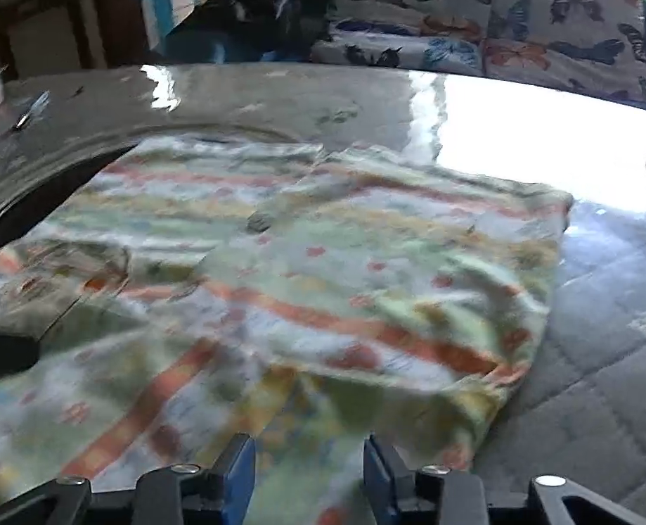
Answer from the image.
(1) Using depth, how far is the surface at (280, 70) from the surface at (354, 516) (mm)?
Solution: 527 mm.
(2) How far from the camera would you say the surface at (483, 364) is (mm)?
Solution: 195 mm.
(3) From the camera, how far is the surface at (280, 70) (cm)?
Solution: 57.7 cm.
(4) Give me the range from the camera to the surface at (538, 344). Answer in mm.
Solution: 212 mm.
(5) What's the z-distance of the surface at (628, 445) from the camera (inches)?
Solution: 6.5 in.
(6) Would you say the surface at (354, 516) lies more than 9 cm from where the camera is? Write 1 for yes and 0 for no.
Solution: 1
